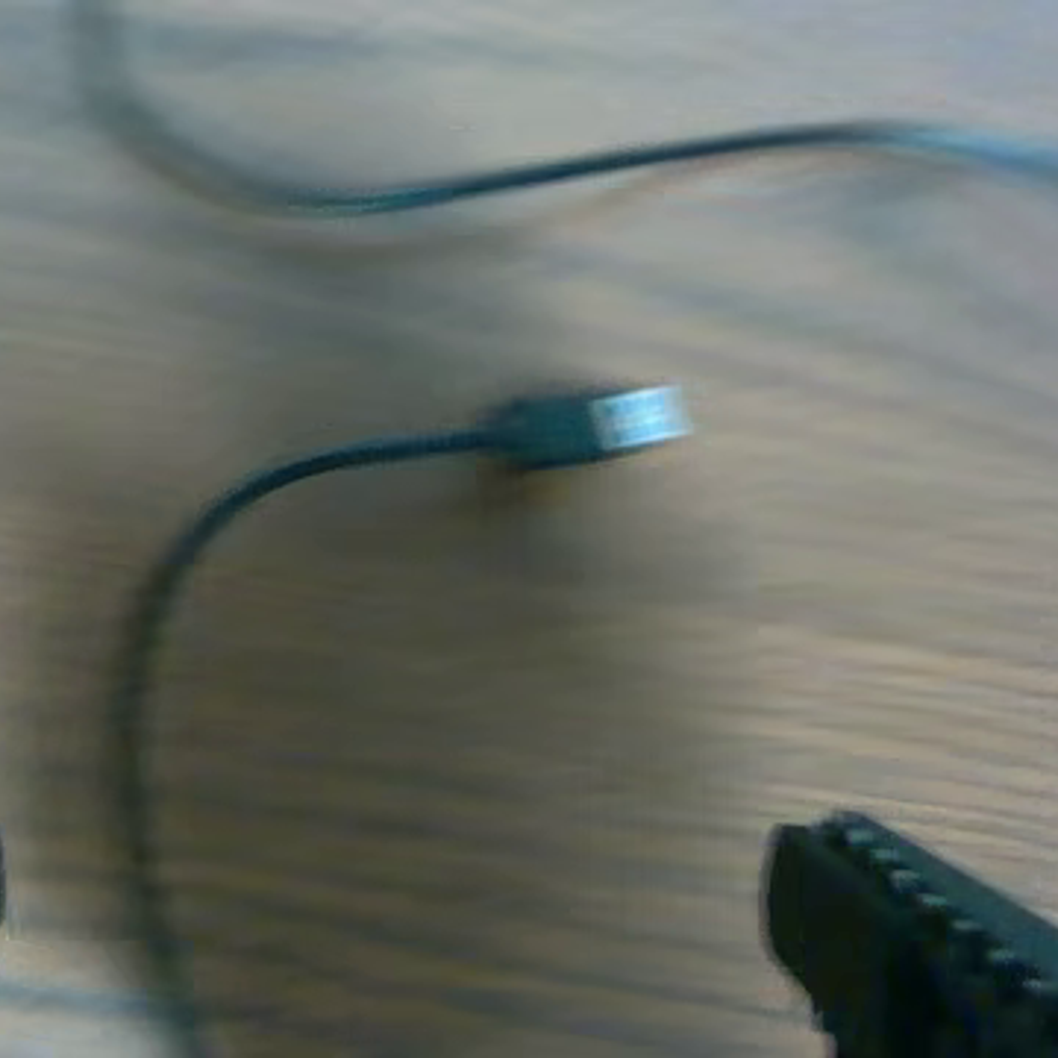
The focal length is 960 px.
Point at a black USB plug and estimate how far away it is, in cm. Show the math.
Location: (553, 430)
Opposite edges: (493, 437), (686, 419)
Apparent span = √((686 - 493)² + (437 - 419)²) = 194 px
True span ≈ 4.5 cm
Depth = focal length · true span / apparent span = 960 · 4.5 / 194 = 22.3 cm
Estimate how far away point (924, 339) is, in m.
0.23
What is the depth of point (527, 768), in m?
0.19
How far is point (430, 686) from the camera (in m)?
0.19
